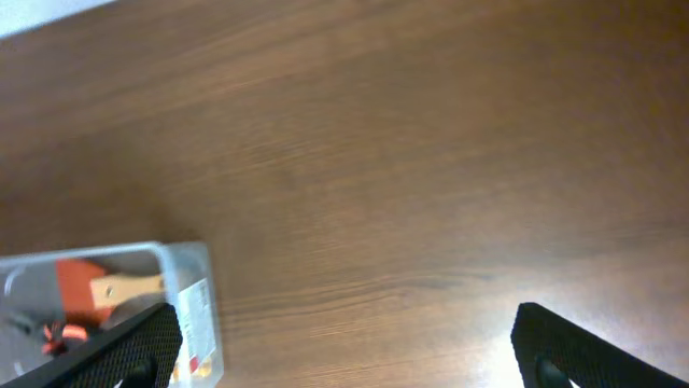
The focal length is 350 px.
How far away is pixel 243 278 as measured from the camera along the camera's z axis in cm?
41.2

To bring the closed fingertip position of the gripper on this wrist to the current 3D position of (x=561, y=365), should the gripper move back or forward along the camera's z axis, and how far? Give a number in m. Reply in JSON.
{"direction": "back", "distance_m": 0.021}

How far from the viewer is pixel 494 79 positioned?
37.9 cm

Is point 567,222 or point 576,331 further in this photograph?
point 567,222

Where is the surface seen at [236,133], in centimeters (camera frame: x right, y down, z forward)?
(-12.4, -7.0, 41.4)

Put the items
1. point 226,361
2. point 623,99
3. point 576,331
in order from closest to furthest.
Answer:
point 576,331, point 623,99, point 226,361

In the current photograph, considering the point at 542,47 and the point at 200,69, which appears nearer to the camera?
the point at 542,47

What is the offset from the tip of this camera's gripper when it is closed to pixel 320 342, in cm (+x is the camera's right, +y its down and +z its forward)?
(-2.4, 13.7, 30.7)

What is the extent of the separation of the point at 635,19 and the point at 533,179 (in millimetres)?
195

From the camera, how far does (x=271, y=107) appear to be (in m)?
0.408

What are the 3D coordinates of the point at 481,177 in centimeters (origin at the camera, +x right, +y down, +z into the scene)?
(15.3, -1.7, 38.1)

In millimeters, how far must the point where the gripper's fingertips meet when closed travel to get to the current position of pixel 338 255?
307

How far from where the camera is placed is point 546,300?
14.68 inches

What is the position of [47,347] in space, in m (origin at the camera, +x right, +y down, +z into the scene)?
(-0.373, 0.197, 0.440)

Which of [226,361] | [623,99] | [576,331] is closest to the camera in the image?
[576,331]

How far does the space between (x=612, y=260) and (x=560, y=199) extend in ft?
0.270

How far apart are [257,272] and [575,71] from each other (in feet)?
1.362

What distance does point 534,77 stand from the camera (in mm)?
374

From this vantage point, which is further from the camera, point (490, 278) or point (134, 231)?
point (134, 231)

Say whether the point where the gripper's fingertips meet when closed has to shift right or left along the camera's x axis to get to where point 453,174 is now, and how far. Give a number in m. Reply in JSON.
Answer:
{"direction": "right", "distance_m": 0.124}

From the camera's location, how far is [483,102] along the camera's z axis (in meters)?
0.380

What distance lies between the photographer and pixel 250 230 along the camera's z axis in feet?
1.350

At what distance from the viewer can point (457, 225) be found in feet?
1.259

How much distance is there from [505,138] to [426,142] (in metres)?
0.084

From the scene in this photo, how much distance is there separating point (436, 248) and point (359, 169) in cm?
12.3

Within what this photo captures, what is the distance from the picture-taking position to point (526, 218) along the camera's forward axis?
375mm

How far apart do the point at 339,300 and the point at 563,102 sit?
326 mm
